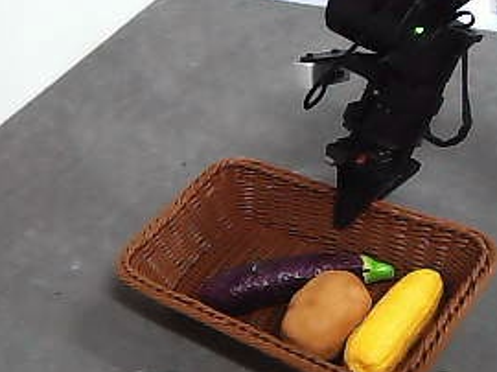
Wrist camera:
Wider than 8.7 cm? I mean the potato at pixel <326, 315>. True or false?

False

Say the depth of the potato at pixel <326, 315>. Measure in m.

0.672 m

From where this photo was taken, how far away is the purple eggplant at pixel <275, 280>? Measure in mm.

725 mm

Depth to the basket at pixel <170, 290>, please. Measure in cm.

74.6 cm

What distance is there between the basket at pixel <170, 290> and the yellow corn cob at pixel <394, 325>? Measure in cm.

19.9 cm

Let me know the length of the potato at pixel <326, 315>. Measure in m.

0.080 m

